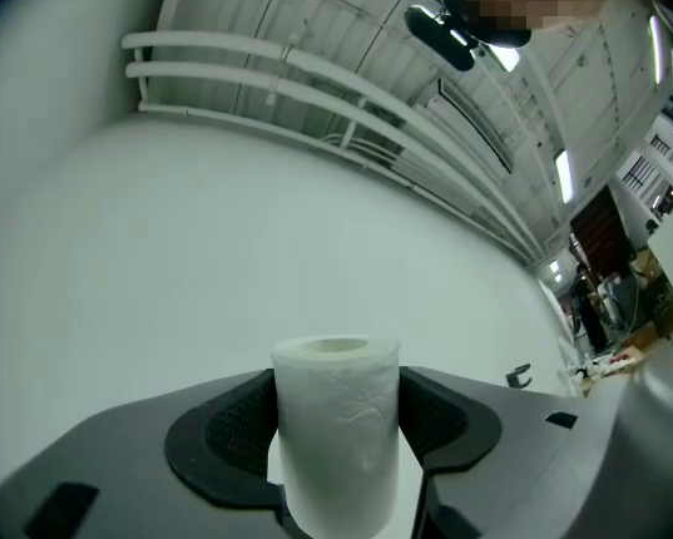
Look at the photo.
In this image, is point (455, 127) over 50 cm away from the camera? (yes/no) Yes.
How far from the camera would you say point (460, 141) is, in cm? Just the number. 114.4
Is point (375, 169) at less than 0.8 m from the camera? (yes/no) No.
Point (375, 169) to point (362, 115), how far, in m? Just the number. 0.360
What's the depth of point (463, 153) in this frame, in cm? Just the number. 117.0
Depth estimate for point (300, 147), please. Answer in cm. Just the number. 105.5
